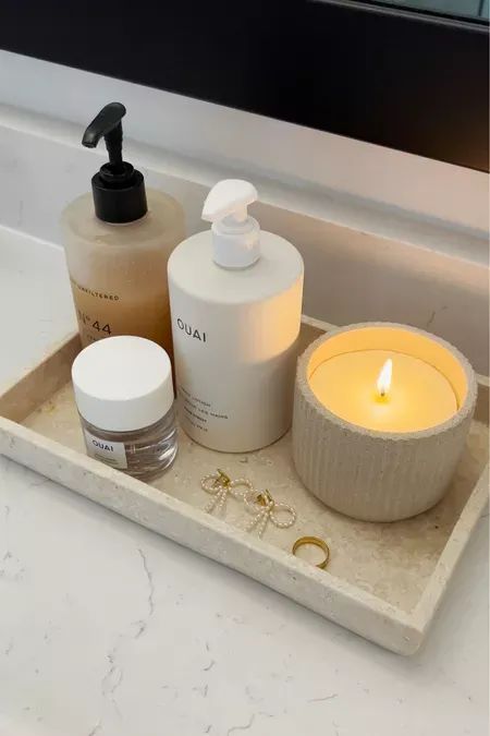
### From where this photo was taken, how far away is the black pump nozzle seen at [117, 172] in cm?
Estimated at 76.6 cm.

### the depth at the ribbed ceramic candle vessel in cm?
Roughly 75.2 cm from the viewpoint.

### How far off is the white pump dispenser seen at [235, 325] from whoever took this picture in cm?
Maybe 73.5 cm.

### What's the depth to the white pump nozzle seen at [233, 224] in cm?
Around 72.7 cm.

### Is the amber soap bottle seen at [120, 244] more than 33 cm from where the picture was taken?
Yes

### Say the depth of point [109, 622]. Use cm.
It's roughly 71.0 cm from the lens.

